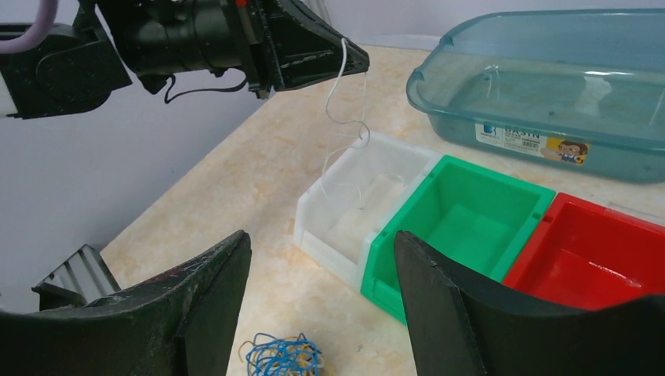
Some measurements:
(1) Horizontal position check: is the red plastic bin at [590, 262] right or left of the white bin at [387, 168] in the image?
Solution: right
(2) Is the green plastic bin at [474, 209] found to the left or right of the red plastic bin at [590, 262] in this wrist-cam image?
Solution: left
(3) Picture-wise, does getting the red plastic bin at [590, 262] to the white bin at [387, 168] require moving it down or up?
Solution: up
